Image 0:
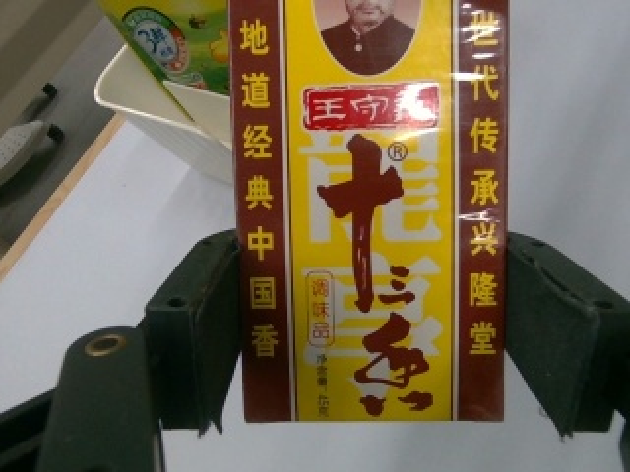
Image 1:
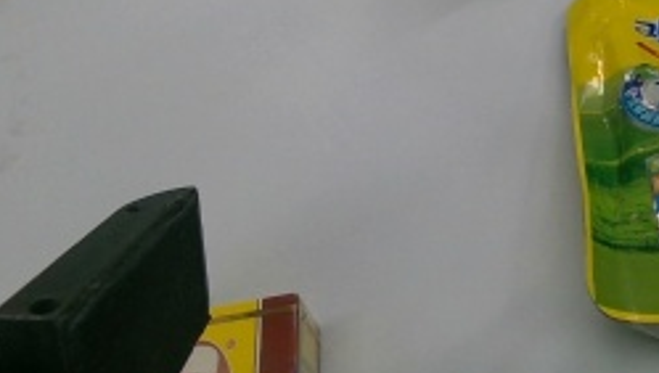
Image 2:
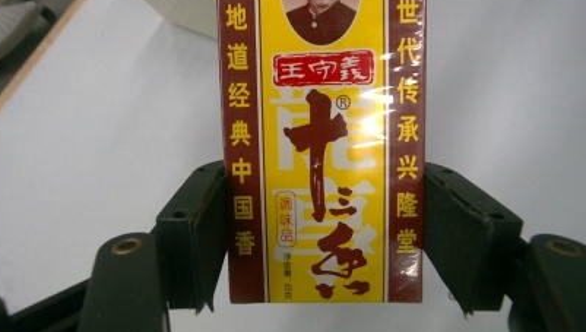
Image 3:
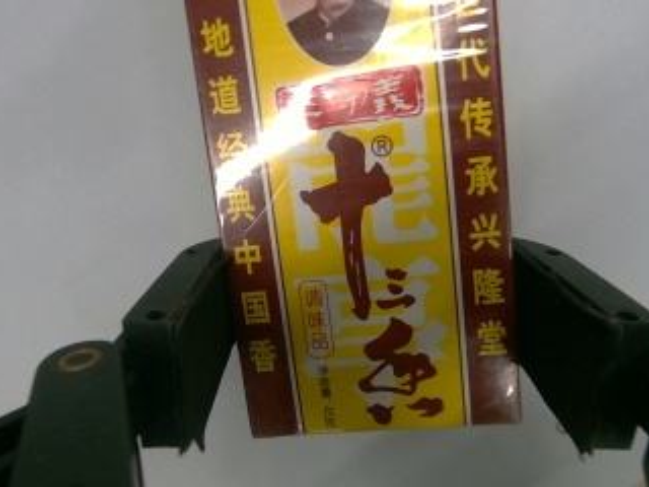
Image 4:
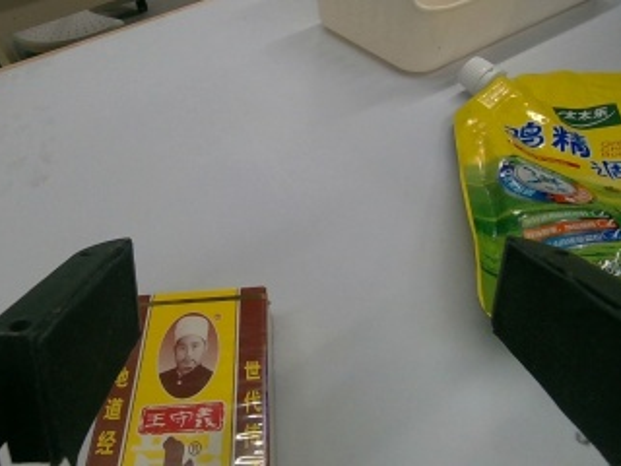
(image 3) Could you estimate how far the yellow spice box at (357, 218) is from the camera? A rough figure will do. About 0.08 metres.
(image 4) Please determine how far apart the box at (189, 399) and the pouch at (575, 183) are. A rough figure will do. About 0.20 metres apart.
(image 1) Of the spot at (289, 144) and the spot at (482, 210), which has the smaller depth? That's the spot at (482, 210).
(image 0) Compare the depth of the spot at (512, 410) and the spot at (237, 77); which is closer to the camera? The spot at (237, 77), it seems.
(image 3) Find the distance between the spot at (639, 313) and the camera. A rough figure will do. The depth is 0.06 metres.
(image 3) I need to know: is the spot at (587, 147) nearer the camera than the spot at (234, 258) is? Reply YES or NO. NO
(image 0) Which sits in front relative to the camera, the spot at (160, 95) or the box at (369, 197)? That's the box at (369, 197).
